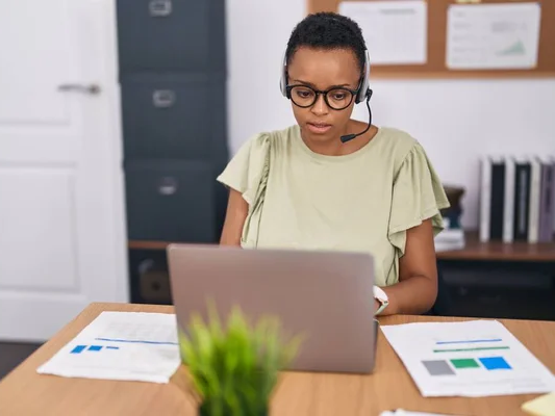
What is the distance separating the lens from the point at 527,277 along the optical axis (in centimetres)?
273

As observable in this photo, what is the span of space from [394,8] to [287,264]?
2.03 m

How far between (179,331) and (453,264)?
5.64ft

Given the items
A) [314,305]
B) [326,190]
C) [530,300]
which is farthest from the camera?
[530,300]

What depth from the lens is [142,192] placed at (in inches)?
111

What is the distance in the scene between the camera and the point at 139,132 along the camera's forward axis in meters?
2.78

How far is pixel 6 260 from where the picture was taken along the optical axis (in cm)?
319

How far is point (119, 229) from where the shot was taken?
10.3 feet

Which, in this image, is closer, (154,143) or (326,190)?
(326,190)

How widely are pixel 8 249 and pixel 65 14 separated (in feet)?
3.44

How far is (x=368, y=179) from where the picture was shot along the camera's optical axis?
167 cm

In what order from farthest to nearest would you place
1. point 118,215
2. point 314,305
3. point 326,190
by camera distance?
point 118,215 > point 326,190 > point 314,305

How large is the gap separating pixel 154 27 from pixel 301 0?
610 millimetres

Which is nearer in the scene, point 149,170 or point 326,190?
point 326,190

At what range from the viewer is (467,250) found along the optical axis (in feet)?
8.67

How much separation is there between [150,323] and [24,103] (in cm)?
203

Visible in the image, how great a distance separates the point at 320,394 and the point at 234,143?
2057 mm

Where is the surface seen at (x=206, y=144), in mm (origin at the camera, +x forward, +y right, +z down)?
(2753, -269, -243)

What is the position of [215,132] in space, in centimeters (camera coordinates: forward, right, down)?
(277, -24, -29)

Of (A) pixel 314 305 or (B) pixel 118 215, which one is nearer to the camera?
(A) pixel 314 305

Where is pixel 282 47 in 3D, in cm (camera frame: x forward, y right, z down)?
(292, 2, -65)

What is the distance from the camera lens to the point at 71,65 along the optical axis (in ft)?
9.89

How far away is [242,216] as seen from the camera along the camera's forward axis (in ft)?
5.59
